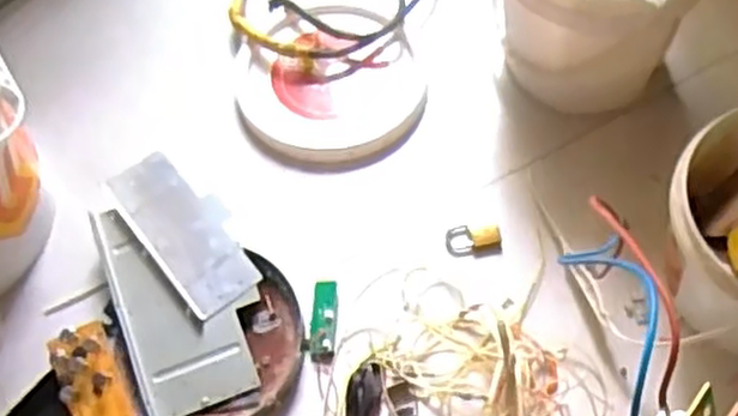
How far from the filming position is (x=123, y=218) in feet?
3.035

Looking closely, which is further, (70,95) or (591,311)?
(70,95)

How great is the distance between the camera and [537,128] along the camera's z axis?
966 mm

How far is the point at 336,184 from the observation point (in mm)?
967

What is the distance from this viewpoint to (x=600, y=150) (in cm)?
95.6

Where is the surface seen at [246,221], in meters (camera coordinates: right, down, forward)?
(-0.128, 0.015, 0.933)

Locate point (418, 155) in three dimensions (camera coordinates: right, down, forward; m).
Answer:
(0.059, -0.060, 0.985)

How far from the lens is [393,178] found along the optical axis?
3.183 feet

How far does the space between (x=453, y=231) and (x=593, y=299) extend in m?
0.168

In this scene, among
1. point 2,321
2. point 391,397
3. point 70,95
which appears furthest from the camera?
point 70,95

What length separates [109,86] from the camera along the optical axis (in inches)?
40.86

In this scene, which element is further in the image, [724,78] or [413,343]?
[724,78]

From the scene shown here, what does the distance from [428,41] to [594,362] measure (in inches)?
17.15

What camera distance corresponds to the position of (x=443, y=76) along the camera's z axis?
1.029 meters

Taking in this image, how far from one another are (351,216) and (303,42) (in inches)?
9.23

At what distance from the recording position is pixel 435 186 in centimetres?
95.9

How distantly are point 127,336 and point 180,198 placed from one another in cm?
15.8

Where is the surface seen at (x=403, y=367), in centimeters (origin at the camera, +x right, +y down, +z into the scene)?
(3.5, 15.9, 84.8)

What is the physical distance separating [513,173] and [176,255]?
371 millimetres

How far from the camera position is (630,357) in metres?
0.830

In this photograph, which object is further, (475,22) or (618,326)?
(475,22)

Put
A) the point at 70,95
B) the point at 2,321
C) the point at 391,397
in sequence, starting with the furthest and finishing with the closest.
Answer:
the point at 70,95
the point at 2,321
the point at 391,397

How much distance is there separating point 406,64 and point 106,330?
17.67 inches
